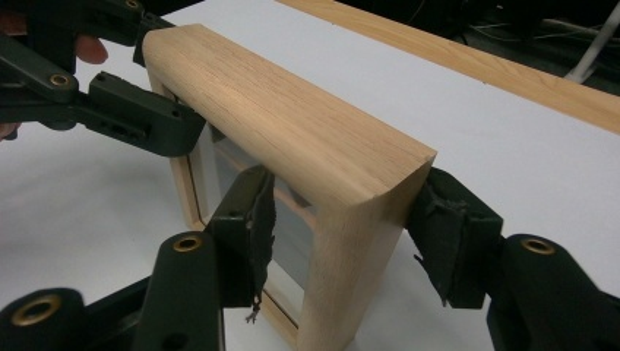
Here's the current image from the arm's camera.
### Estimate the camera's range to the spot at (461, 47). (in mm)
Close to 394 mm.

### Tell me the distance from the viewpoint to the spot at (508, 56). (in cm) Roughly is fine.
I'd estimate 150 cm.

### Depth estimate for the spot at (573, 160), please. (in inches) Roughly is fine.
The camera is 9 in from the spot at (573, 160).

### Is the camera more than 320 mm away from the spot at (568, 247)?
Nope.

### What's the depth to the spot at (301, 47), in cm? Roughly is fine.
The spot at (301, 47) sits about 37 cm away.

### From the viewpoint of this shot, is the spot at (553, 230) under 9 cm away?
Nope.

